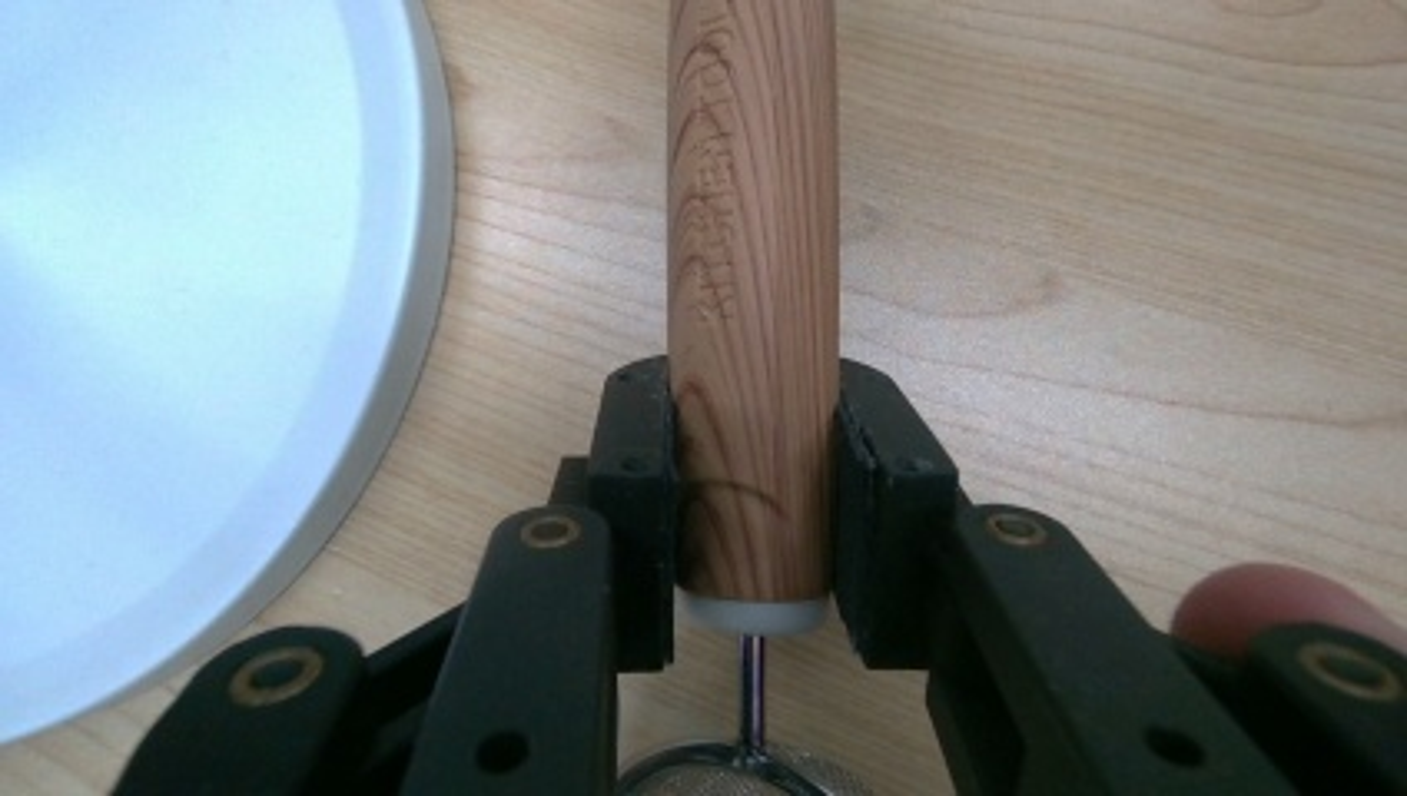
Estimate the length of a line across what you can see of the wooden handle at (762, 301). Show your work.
True span ≈ 2.2 cm
Edges: (668, 301), (837, 301)
Apparent span = 837 - 668 = 169 px
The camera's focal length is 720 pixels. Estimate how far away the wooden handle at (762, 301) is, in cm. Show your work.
Distance from the camera = focal length × true span / apparent span = 720 × 2.2 / 169 = 9.4 cm
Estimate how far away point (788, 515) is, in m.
0.088
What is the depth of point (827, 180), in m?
0.092
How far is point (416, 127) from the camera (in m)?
0.130
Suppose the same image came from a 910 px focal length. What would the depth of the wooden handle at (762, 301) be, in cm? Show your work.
Distance from the camera = focal length × true span / apparent span = 910 × 2.2 / 169 = 11.8 cm
